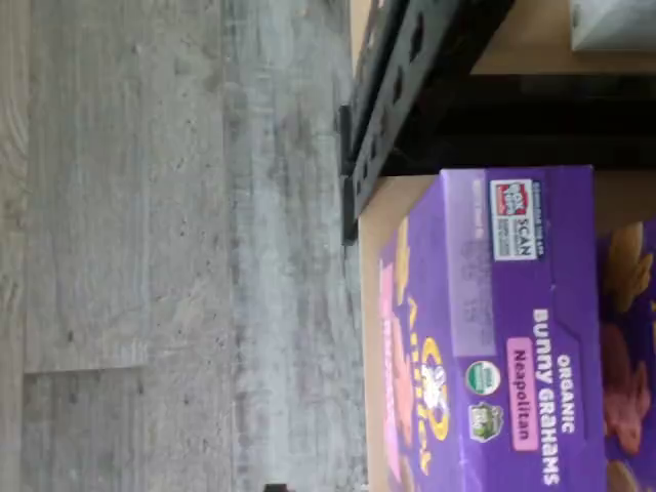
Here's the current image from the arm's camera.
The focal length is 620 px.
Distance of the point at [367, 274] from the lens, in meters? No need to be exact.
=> Approximately 0.39 meters.
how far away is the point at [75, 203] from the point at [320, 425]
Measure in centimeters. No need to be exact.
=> It's about 24 centimeters.
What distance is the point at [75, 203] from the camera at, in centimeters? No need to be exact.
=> Close to 45 centimeters.
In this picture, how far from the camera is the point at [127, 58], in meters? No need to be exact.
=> Somewhere near 0.47 meters.
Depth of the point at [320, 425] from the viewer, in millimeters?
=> It's about 443 millimeters away.
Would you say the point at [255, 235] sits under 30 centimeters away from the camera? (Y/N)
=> N
